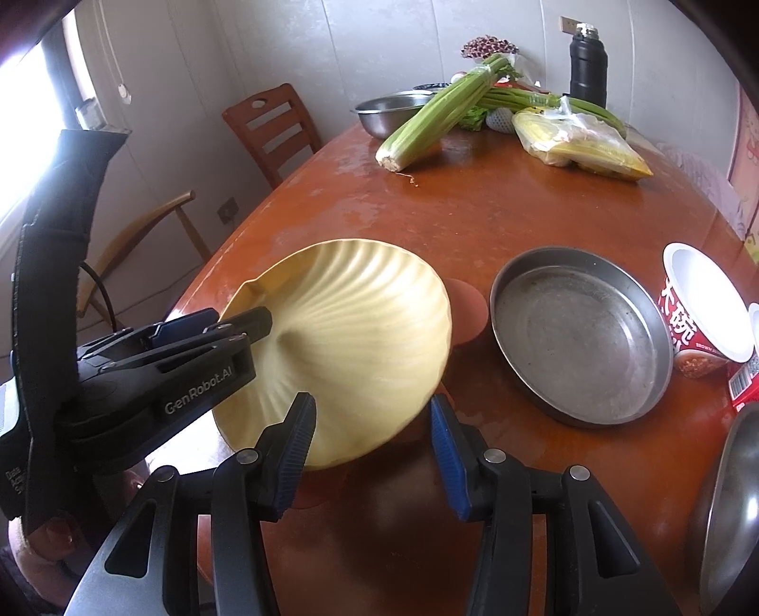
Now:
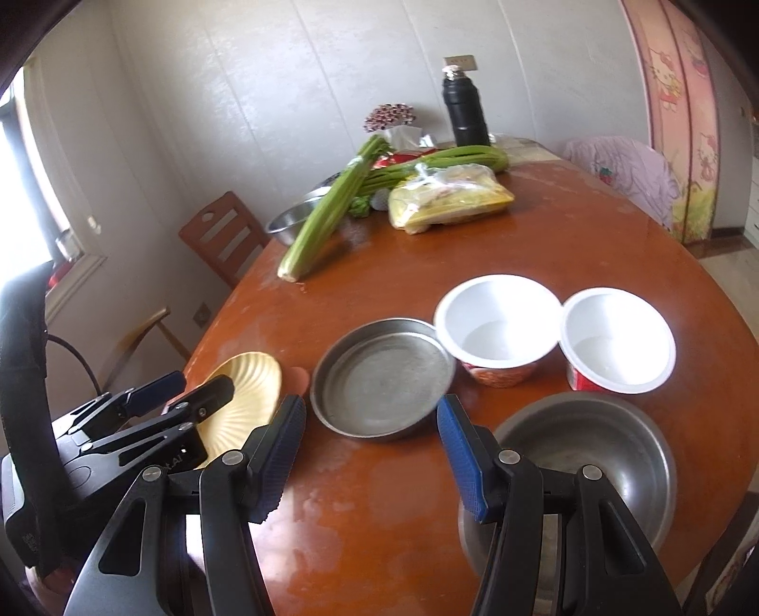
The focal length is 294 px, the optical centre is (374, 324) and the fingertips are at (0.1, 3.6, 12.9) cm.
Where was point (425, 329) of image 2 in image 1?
[621, 278]
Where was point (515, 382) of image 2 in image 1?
[700, 375]
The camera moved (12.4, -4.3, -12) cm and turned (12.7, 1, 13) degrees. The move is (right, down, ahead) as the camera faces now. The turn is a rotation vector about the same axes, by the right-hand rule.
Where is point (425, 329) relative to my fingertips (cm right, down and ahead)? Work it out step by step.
In image 1: (621, 278)
Lens distortion: too large to triangulate
Estimated depth ≈ 29.1 cm
Right of the camera = (x - centre x) × depth / focal length = (425 - 374) × 29.1 / 294 = 5.0 cm
Down from the camera = (y - centre y) × depth / focal length = (329 - 324) × 29.1 / 294 = 0.5 cm
From the fingertips = (right, down, depth) - fingertips = (5.0, 0.5, 29.1) - (0.1, 3.6, 12.9) = (4.9, -3.1, 16.2) cm
Would the fingertips close on that exact spot? no
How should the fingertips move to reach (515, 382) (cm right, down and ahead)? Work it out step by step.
In image 1: (700, 375)
Lens distortion: too large to triangulate
Estimated depth ≈ 22.4 cm
Right of the camera ≈ 12.0 cm
Down from the camera ≈ 4.9 cm
From the fingertips = (right, down, depth) - fingertips = (12.0, 4.9, 22.4) - (0.1, 3.6, 12.9) = (11.9, 1.3, 9.5) cm
Would the fingertips close on that exact spot? no
